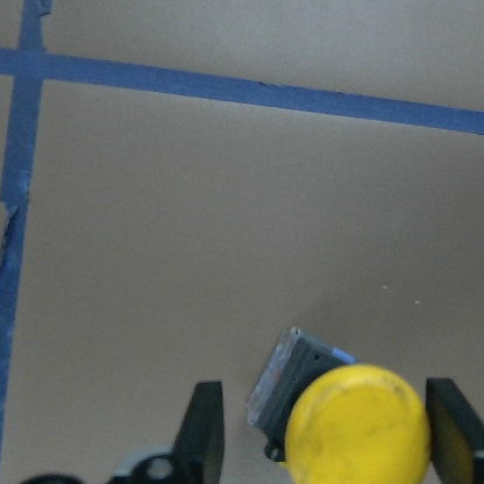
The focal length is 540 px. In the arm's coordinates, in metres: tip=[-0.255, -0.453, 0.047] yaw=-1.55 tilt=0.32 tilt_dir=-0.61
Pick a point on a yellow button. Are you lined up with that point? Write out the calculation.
Yellow button: pixel (356, 433)
Where the gripper would land: (322, 407)
Gap right in the image: about 0.002 m
Gap up in the image: about -0.001 m
Image right, in the arm's axes = (cos(yaw), sin(yaw)) = (cos(-1.55), sin(-1.55)) = (0.021, -1.000)
Image up, in the arm's axes = (-sin(yaw), cos(yaw)) = (1.000, 0.021)
Move = gap right * image right + gap up * image up = 0.002 * (0.021, -1.000) + (-0.001) * (1.000, 0.021) = (-0.001, -0.002) m
New position = tip + move = (-0.255, -0.453) + (-0.001, -0.002) = (-0.256, -0.455) m
Distance to move = sqrt((-0.001)^2 + (-0.002)^2) = 0.002 m
Lined up (within 0.02 m)? 0.002 < 0.02, so yes
